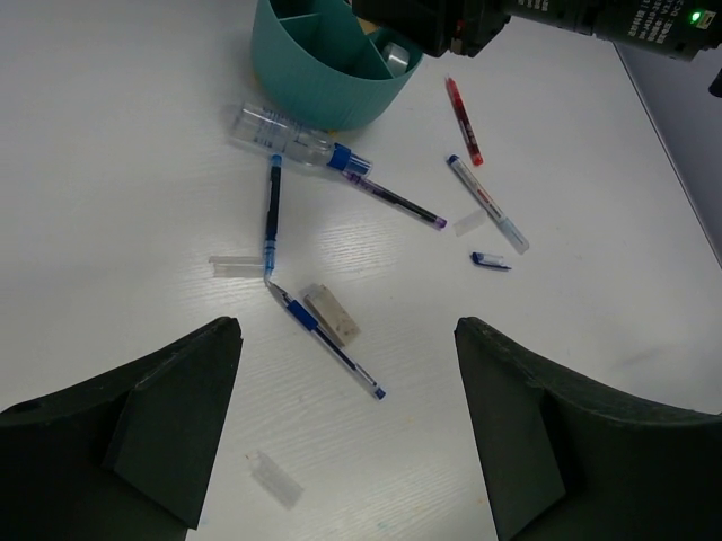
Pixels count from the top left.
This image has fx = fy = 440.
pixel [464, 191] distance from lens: 19.3 inches.
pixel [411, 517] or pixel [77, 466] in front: Pixel [77, 466].
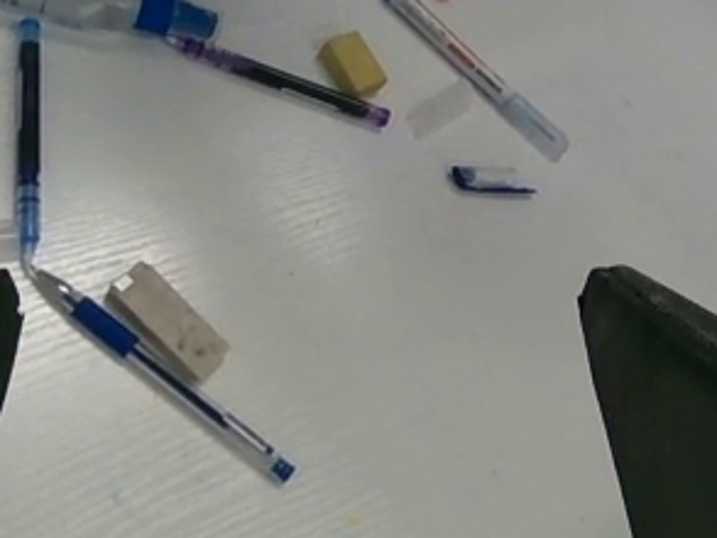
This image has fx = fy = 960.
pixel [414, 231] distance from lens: 18.8 inches.
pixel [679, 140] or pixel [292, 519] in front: Pixel [292, 519].
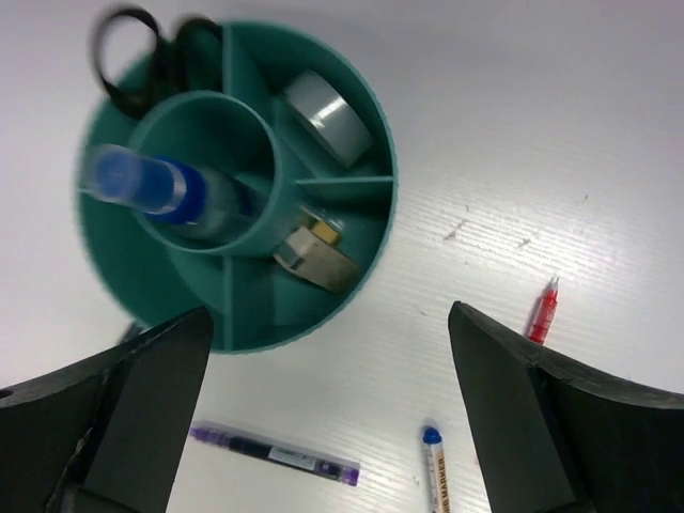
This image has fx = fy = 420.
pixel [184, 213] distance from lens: 5.9 inches.
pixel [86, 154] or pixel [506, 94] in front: Pixel [86, 154].
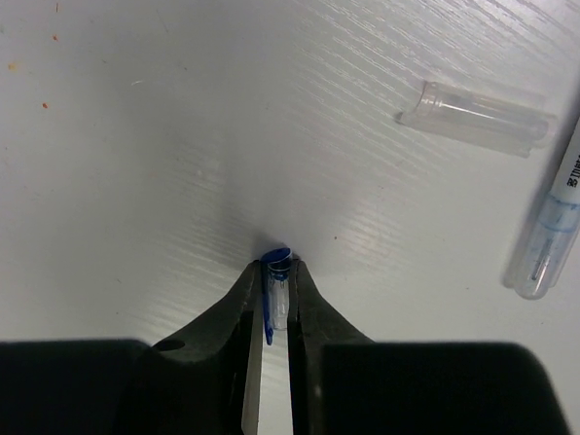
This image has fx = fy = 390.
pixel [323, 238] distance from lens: 5.6 inches.
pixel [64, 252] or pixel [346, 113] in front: Pixel [346, 113].
